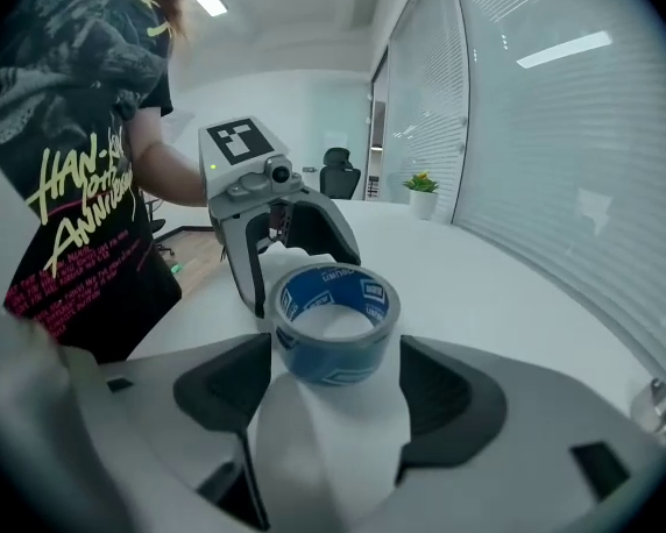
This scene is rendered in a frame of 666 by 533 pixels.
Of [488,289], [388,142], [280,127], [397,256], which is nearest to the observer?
[488,289]

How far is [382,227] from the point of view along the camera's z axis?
1.383 ft

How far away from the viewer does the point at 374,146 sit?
1958mm

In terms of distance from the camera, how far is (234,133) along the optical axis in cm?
12.6

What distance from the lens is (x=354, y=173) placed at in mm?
1485

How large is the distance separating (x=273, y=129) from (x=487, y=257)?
8.850ft

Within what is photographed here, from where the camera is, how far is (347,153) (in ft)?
4.67

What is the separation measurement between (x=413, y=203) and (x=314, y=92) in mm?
2397

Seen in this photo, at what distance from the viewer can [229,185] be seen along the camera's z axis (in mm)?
134

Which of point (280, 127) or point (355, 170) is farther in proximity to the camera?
point (280, 127)

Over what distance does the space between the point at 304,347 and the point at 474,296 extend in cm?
21.4

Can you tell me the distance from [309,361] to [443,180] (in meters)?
0.78

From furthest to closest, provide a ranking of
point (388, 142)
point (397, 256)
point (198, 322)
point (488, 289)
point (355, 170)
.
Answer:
point (355, 170) → point (388, 142) → point (397, 256) → point (488, 289) → point (198, 322)

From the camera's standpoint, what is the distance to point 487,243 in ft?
1.23

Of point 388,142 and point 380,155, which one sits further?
point 380,155

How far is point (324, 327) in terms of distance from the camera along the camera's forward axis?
0.15m

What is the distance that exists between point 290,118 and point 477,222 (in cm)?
252.6

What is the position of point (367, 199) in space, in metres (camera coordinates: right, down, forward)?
(0.481, -0.929, 2.298)

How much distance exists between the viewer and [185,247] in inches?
81.60

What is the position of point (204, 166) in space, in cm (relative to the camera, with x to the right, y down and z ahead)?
(-10.6, -8.0, 11.1)

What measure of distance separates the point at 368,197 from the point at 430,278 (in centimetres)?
230.2

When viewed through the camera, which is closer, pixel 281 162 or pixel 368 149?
pixel 281 162

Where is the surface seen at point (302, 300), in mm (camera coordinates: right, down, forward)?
(-28, 31, 155)
